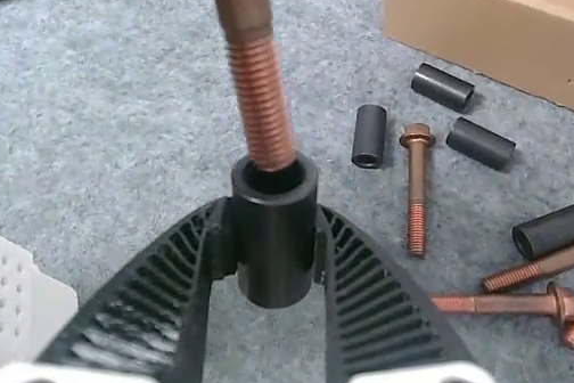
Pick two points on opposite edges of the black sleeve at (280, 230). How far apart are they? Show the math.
Actual size ≈ 2.0 cm
Edges: (232, 230), (314, 230)
Apparent size = 314 - 232 = 82 px
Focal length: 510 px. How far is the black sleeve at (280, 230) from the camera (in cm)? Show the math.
Distance from the camera = focal length * actual size / apparent size = 510 * 2.0 / 82 = 12.4 cm
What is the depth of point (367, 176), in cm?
29.7
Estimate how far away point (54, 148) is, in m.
0.328
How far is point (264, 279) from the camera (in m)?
0.127
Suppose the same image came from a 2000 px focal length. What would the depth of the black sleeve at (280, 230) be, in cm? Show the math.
Distance from the camera = focal length * actual size / apparent size = 2000 * 2.0 / 82 = 48.8 cm
